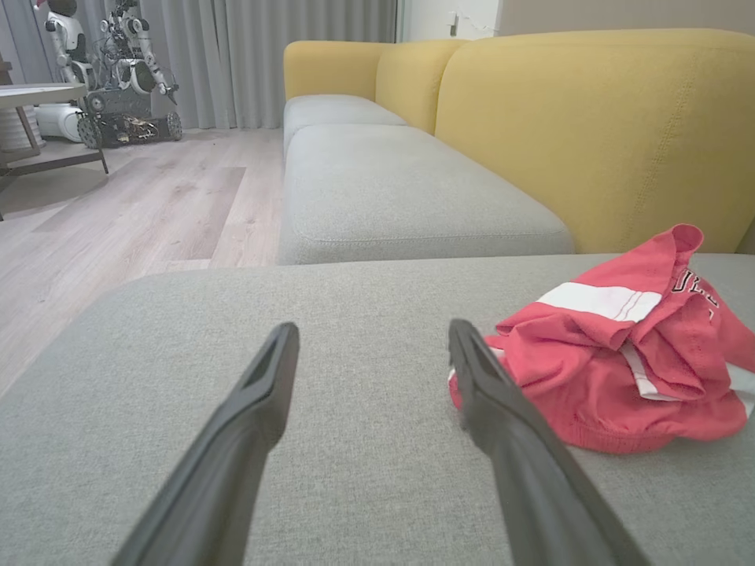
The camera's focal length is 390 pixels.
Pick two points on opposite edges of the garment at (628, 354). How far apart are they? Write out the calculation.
Actual size ≈ 14.8 cm
Endpoints: (586, 272), (673, 439)
Size in pixels = √((673 − 586)² + (439 − 272)²) = 188 px
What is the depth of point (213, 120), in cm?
335.8
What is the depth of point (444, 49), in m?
1.548
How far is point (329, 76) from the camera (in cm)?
259.6
